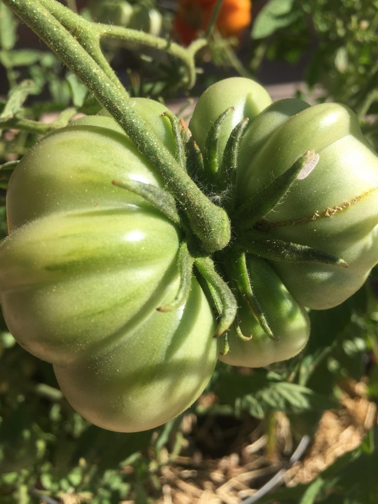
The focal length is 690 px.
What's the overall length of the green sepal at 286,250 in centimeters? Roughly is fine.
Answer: Roughly 3 centimetres at its longest.
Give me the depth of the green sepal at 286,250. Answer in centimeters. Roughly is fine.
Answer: The camera is 19 centimetres from the green sepal at 286,250.
